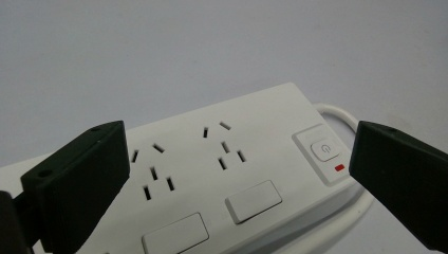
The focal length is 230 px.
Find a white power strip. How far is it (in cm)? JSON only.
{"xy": [240, 162], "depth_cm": 13.5}
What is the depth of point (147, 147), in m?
0.135
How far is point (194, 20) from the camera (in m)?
0.250
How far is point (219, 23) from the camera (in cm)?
25.2
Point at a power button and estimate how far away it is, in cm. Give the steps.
Pixel: (325, 149)
Endpoints: (321, 140), (330, 158)
Span in pixels = sqrt((330 - 321)^2 + (158 - 140)^2) = 20 px
Real span: about 1.2 cm
Depth = focal length * real span / span in pixels = 230 * 1.2 / 20 = 13.8 cm
